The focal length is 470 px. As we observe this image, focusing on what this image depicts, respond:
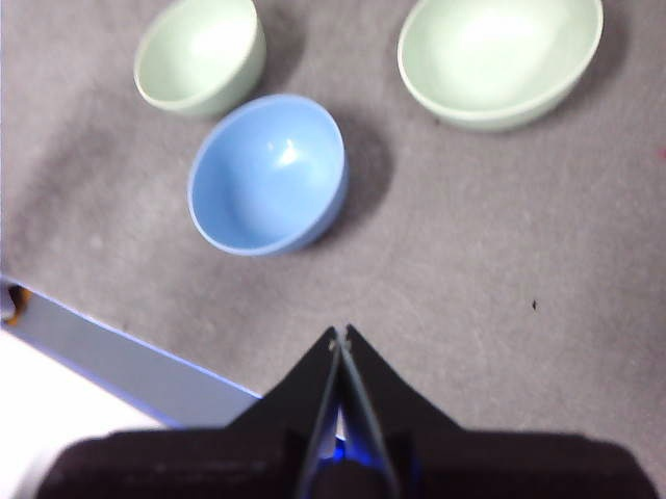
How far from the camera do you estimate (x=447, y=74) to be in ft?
1.277

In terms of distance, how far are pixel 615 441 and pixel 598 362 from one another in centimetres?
4.5

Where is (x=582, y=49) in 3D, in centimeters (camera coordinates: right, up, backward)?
(16.2, 13.4, -31.7)

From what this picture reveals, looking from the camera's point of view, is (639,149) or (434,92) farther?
(434,92)

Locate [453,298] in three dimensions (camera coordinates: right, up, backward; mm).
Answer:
(80, -36, -335)

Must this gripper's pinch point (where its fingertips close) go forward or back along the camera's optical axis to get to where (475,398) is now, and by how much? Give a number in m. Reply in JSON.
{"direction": "forward", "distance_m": 0.176}

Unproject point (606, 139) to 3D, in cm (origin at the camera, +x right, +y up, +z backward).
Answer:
(18.6, 7.6, -33.1)

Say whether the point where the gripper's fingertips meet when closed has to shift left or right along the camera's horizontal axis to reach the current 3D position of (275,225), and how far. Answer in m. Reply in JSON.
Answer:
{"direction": "left", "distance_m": 0.057}

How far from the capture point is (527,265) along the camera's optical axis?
324 millimetres

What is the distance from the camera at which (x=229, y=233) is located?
386 millimetres

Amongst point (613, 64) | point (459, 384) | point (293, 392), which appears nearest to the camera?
point (293, 392)

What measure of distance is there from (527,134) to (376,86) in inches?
5.51

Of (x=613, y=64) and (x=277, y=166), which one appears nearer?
(x=613, y=64)

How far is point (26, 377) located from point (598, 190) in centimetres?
53.0

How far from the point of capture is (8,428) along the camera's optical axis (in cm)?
44.6

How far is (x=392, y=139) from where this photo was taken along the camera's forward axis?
0.396 meters

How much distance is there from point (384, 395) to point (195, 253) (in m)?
0.373

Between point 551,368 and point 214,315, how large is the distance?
0.266m

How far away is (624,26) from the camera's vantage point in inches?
13.89

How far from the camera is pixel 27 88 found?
625 millimetres

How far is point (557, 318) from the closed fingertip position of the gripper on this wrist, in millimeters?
224

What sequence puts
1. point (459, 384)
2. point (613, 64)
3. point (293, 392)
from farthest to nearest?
point (613, 64)
point (459, 384)
point (293, 392)

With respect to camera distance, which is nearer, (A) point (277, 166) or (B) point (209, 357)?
(B) point (209, 357)

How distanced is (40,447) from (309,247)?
1.020 feet

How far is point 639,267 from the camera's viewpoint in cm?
29.8

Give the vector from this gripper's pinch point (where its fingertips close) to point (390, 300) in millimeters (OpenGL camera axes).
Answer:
(37, -14, -219)

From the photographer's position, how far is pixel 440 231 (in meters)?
0.355
